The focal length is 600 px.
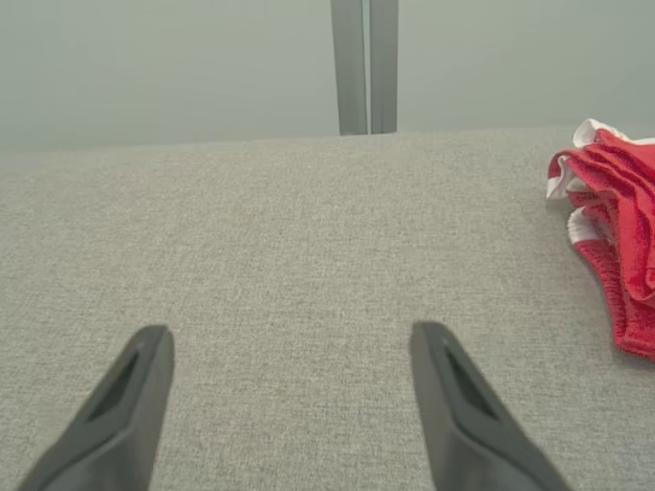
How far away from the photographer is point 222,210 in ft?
1.234

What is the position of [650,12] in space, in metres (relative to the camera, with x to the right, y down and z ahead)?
(0.354, -0.255, 0.702)

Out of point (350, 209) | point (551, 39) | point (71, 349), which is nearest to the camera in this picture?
point (71, 349)

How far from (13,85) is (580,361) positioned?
801 mm

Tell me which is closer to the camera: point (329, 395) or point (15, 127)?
point (329, 395)

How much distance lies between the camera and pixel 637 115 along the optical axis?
764 mm

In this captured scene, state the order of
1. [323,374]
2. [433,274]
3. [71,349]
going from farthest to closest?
[433,274] → [71,349] → [323,374]

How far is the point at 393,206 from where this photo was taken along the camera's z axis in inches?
14.43

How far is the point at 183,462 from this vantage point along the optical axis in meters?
0.222

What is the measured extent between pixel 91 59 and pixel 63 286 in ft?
1.782

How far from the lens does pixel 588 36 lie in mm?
720

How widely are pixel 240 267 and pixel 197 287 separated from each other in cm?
2.7

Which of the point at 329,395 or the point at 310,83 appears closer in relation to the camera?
the point at 329,395

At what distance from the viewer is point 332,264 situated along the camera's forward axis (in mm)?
318

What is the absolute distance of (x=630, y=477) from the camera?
21.1cm

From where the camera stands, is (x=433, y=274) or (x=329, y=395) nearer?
(x=329, y=395)

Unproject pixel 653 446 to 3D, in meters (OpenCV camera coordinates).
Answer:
(0.118, 0.073, 0.220)

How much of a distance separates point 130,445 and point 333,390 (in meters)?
0.172

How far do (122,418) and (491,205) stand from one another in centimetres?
30.8

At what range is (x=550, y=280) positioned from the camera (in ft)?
0.976

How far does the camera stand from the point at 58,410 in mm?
245

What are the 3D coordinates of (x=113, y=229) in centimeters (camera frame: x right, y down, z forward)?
(-13.5, -1.0, 36.7)

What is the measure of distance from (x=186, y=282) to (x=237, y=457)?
11.7cm
